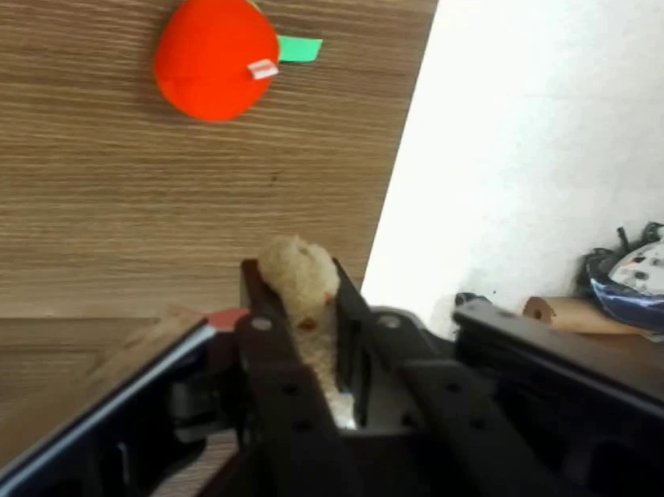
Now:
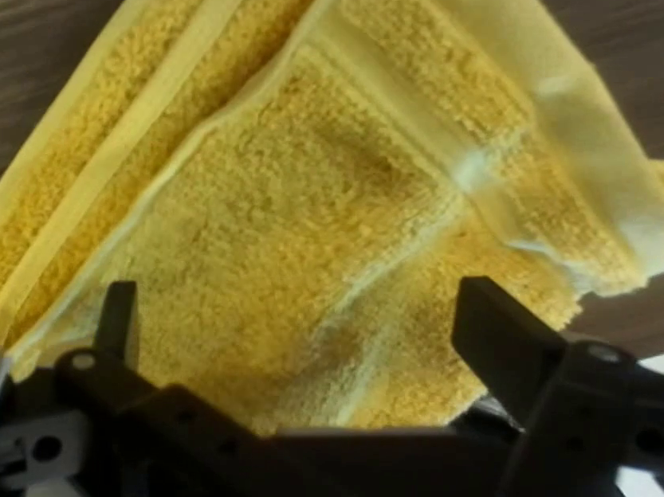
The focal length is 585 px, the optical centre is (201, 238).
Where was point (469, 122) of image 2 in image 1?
out of view
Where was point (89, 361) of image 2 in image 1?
on the gripper
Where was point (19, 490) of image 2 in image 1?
on the gripper
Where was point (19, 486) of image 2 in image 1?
on the gripper
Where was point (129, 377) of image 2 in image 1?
on the gripper
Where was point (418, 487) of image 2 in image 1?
on the gripper
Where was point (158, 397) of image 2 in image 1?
on the gripper
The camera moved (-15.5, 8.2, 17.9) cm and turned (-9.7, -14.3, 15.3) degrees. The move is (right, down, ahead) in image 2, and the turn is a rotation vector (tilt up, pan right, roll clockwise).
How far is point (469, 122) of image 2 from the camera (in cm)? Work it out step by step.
Same point in image 1: out of view, so can't triangulate
Estimated depth ≈ 14.3 cm
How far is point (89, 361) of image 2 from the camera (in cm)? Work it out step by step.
Same point in image 1: it moves with the camera, so can't triangulate
Estimated depth ≈ 11.4 cm
